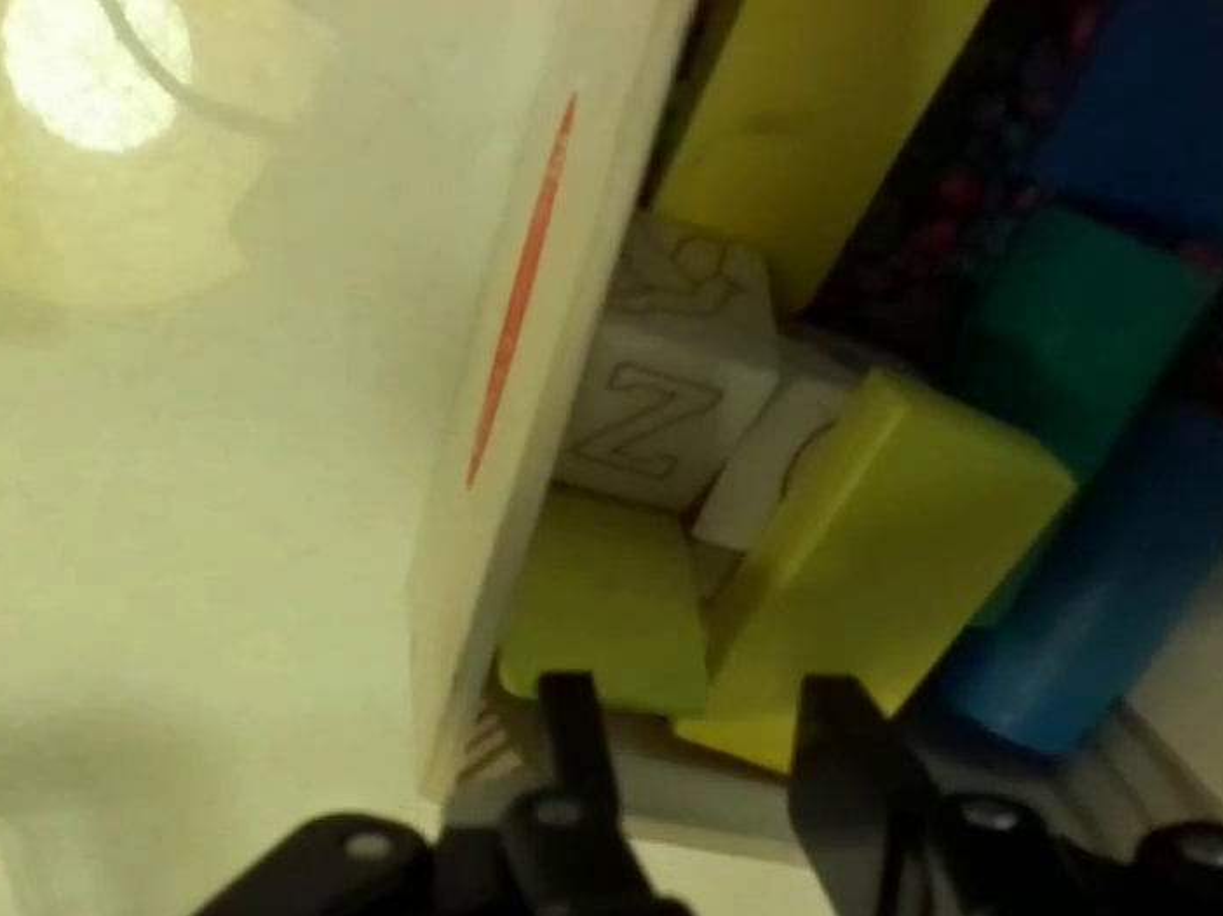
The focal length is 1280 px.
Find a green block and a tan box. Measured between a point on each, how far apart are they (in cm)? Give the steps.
Green block: pixel (1082, 330), depth ≈ 17.6 cm
Tan box: pixel (464, 610), depth ≈ 16.9 cm
Gap across the image ≈ 9.3 cm
Depth gap = 17.6 − 16.9 = 0.7 cm
Distance = √(gap across the image² + depth gap²) = √(9.3² + 0.7²) = 9.3 cm
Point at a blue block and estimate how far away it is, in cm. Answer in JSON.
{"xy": [1117, 575], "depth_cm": 19.6}
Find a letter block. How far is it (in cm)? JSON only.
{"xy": [654, 410], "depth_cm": 17.4}
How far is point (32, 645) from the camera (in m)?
0.233
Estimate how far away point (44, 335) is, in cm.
20.4
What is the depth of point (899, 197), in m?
0.187
